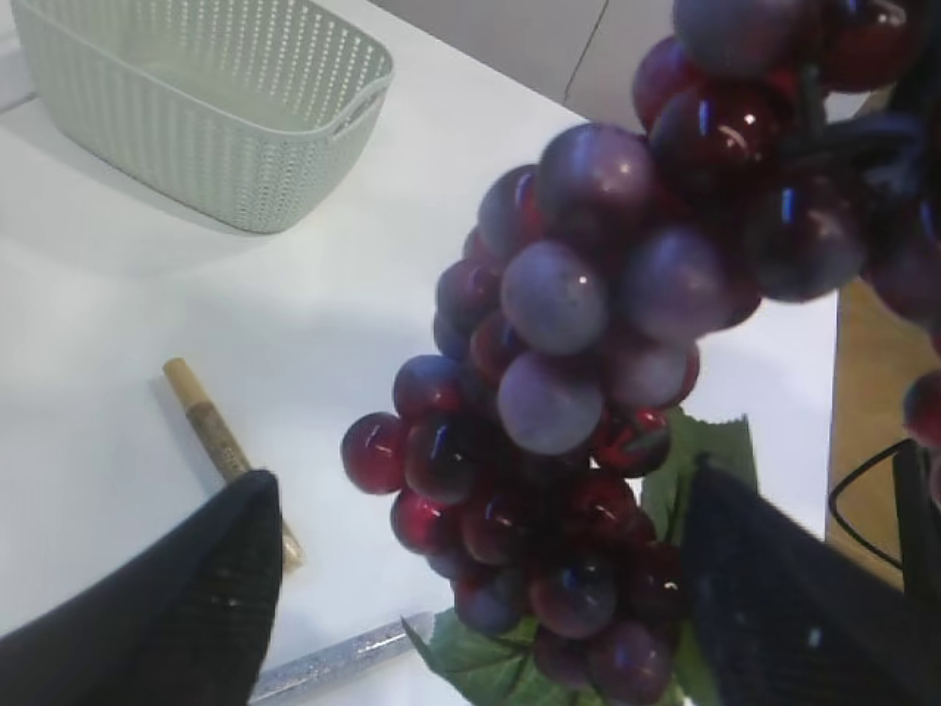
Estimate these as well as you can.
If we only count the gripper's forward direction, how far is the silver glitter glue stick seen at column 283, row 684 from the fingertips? 12.6 centimeters
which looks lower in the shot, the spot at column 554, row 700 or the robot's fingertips the spot at column 554, row 700
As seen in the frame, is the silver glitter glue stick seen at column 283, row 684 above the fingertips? no
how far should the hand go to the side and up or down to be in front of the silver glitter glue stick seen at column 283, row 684 8.1 centimeters to the left, 17.2 centimeters down
